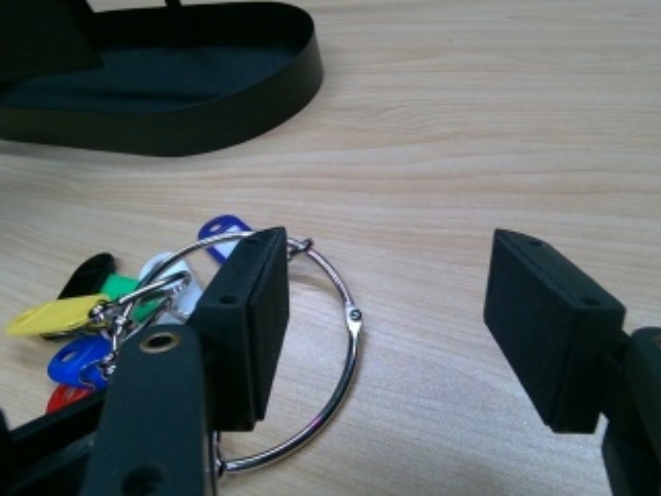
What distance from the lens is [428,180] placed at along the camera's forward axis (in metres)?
0.212

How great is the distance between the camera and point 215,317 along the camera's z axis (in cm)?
7.2

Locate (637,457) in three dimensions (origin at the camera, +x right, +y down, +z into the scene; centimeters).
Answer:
(4.4, 3.0, 6.1)

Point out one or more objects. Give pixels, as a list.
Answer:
- metal key ring [343, 342]

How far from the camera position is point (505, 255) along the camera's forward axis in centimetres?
9.4

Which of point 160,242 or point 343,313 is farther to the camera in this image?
point 160,242

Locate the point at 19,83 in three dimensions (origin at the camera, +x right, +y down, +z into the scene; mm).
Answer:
(-270, -143, 401)

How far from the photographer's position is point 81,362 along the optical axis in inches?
6.59

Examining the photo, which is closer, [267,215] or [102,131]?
[267,215]

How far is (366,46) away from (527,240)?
0.276 m

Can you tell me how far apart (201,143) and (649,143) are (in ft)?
0.756

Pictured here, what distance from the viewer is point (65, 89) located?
14.78 inches

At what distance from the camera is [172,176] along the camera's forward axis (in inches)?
10.07

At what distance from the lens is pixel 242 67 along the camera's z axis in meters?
0.339

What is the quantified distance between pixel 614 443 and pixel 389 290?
0.358 feet

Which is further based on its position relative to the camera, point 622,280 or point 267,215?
point 267,215

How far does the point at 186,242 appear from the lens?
0.703 ft

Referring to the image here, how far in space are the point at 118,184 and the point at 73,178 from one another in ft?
0.121
